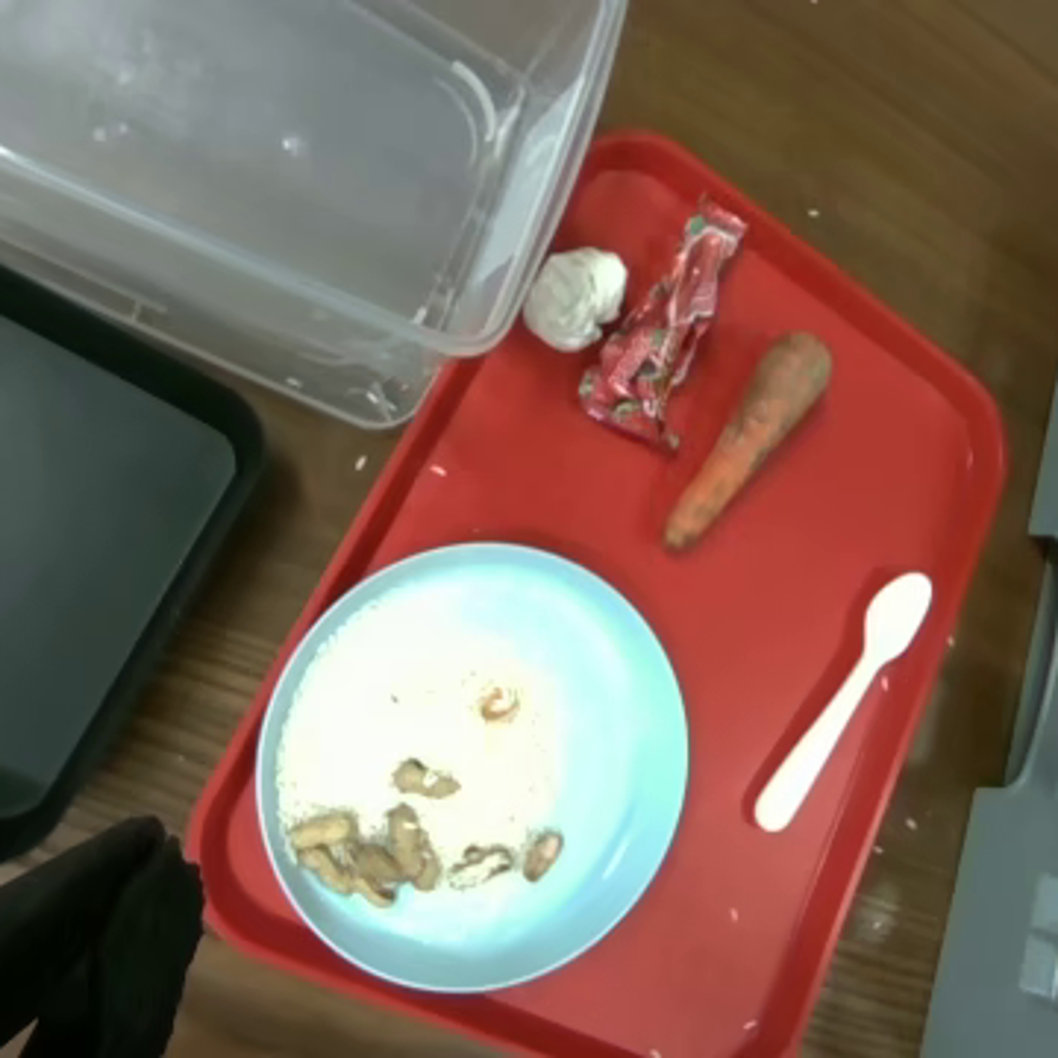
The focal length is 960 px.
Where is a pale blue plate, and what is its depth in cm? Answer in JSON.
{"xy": [456, 941], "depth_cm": 39.7}
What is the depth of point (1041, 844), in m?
0.483
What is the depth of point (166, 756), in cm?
36.8
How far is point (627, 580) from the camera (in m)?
0.455
